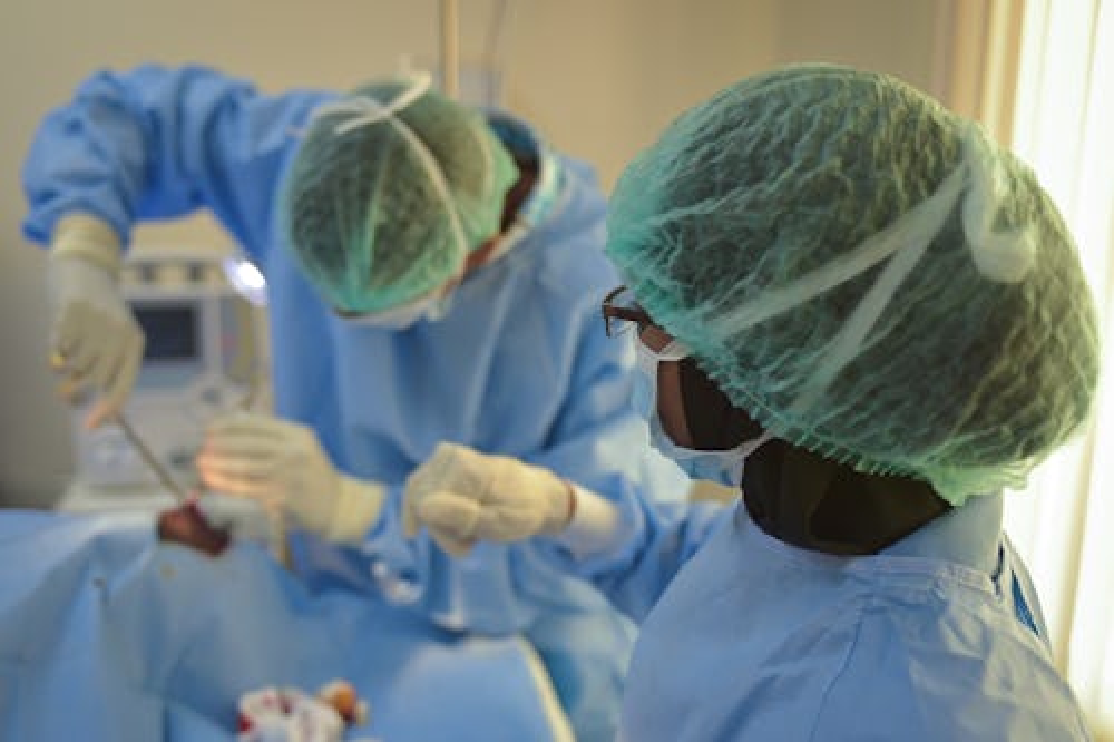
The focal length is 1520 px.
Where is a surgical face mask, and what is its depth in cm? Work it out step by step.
Position in the image: (660, 437)
Opposite edges: (636, 339), (736, 486)
Apparent span = √((736 - 636)² + (486 - 339)²) = 178 px
True span ≈ 11.9 cm
Distance from the camera = focal length · true span / apparent span = 1520 · 11.9 / 178 = 101.6 cm
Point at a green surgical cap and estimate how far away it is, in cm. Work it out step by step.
Position in the image: (865, 275)
Opposite edges: (656, 145), (1083, 417)
Apparent span = √((1083 - 656)² + (417 - 145)²) = 506 px
True span ≈ 30.5 cm
Distance from the camera = focal length · true span / apparent span = 1520 · 30.5 / 506 = 91.6 cm
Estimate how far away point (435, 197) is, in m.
1.267
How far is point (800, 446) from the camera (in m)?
0.957
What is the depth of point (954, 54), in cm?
137.9
